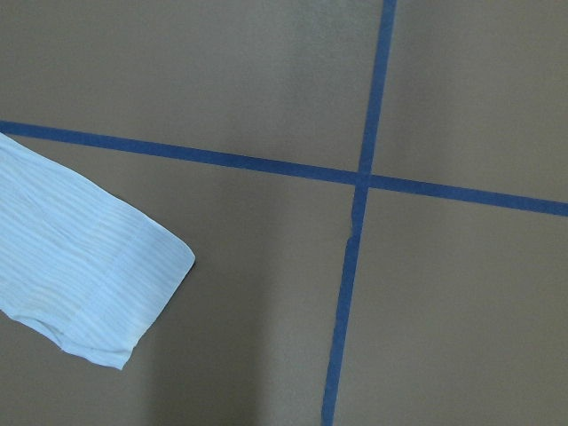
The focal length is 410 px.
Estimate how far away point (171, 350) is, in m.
0.31
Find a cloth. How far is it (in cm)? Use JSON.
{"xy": [91, 270], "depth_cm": 31.3}
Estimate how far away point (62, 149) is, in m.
0.32
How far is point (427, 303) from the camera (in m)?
0.30
